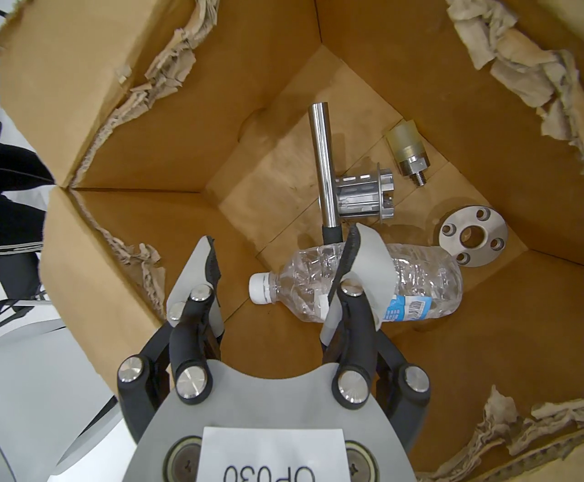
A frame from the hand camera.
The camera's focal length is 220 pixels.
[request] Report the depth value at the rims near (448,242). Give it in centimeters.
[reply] 19.7cm
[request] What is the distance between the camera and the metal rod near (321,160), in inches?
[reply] 7.5in
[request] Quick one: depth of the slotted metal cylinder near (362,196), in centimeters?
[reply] 19.8cm
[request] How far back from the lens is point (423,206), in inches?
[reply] 8.6in
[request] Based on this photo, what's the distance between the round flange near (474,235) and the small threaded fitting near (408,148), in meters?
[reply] 0.105m
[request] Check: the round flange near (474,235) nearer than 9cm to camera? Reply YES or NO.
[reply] NO
